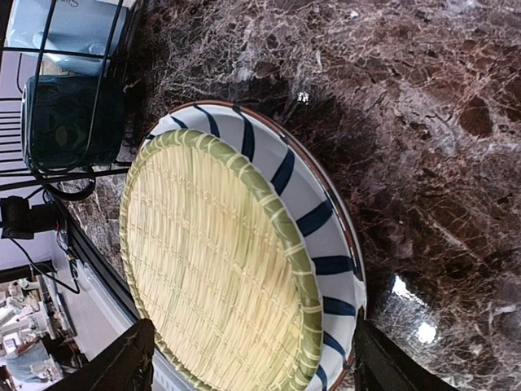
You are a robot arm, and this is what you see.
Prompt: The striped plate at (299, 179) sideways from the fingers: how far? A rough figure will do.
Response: right: 2 cm

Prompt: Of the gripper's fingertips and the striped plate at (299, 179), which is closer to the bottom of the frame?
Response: the gripper's fingertips

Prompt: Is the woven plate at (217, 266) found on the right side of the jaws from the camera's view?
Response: no

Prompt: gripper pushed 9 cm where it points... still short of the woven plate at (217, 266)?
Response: no

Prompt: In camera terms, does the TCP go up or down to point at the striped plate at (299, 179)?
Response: up

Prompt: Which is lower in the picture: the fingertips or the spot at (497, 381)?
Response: the spot at (497, 381)

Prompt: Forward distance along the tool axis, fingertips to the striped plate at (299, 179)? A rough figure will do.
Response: 5 cm

